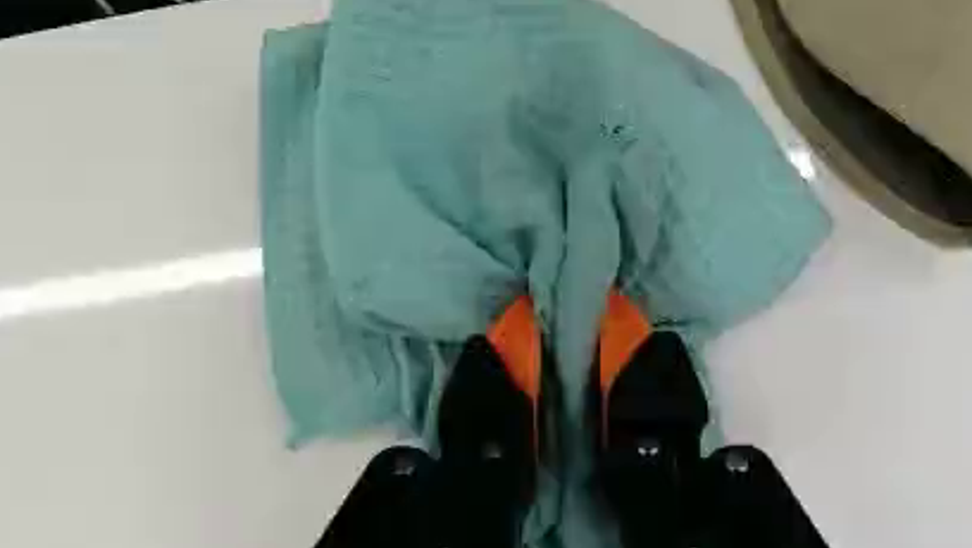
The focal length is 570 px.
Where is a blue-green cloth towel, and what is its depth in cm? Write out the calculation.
Pixel: (482, 139)
Edge pixels: (400, 422), (609, 9)
Size in the image = sqrt((609 - 400)^2 + (422 - 9)^2) = 463 px
Real size ≈ 15.0 cm
Distance from the camera = focal length * real size / size in the image = 570 * 15.0 / 463 = 18.5 cm
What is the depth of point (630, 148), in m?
0.17
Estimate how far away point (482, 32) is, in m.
0.18
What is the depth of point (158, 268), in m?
0.22
